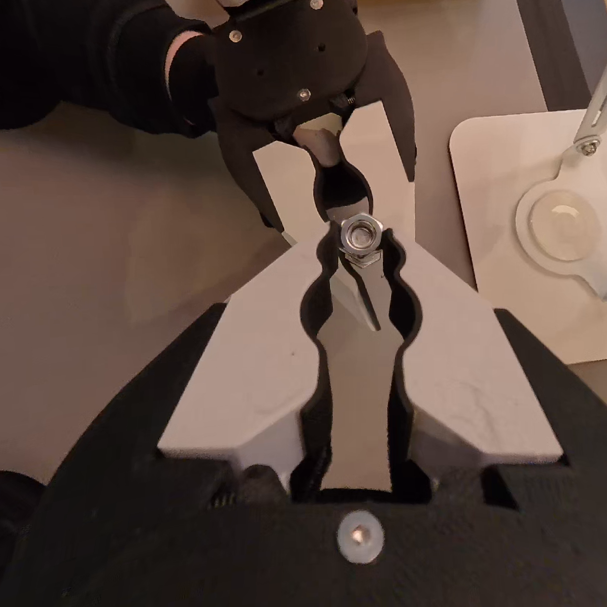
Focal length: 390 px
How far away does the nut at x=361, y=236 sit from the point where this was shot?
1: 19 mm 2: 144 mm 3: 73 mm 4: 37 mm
2
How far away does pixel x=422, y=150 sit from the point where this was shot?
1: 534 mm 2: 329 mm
2
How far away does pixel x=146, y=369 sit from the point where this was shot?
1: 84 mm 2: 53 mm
1
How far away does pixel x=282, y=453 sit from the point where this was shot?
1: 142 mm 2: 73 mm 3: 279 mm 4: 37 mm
2
